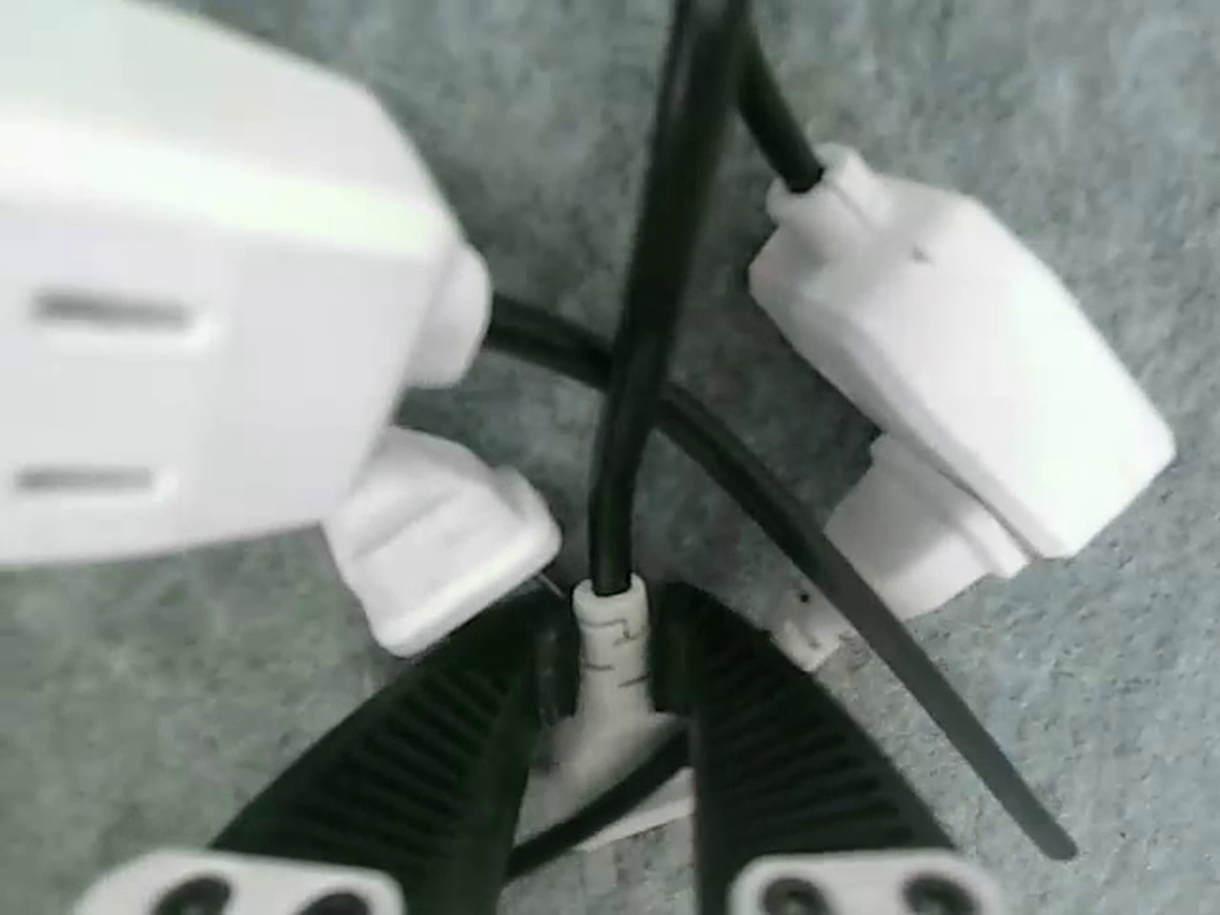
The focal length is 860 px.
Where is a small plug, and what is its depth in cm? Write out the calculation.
Pixel: (441, 542)
Opposite edges: (345, 580), (511, 469)
Span in pixels = √((511 - 345)² + (580 - 469)²) = 200 px
Real span ≈ 2.1 cm
Depth = focal length × real span / span in pixels = 860 × 2.1 / 200 = 9.0 cm
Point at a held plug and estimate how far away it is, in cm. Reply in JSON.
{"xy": [609, 658], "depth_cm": 11.0}
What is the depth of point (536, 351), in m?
0.088
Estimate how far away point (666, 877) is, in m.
0.158
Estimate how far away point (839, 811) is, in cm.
8.4
